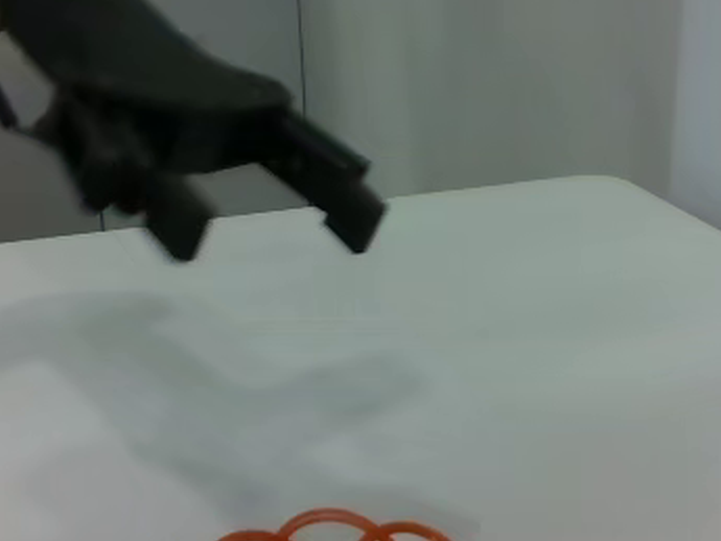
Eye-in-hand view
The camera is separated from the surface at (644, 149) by 98.4 cm.
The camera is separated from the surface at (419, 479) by 53.6 cm.
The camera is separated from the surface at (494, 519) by 50.8 cm.
